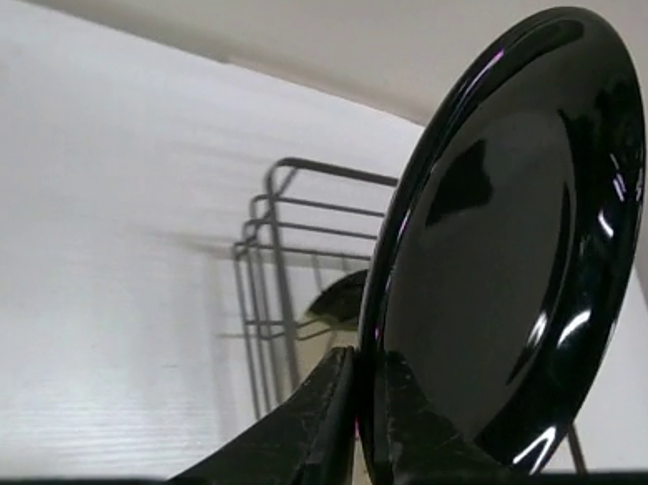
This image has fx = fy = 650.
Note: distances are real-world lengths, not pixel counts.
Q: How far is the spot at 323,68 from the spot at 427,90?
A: 12.2 cm.
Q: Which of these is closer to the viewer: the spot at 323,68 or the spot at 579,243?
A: The spot at 579,243.
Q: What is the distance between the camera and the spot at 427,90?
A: 69.1 cm.
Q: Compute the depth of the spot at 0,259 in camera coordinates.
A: 41.4 cm.
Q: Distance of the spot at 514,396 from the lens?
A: 20.7 cm.
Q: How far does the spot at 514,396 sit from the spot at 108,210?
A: 34.4 cm.
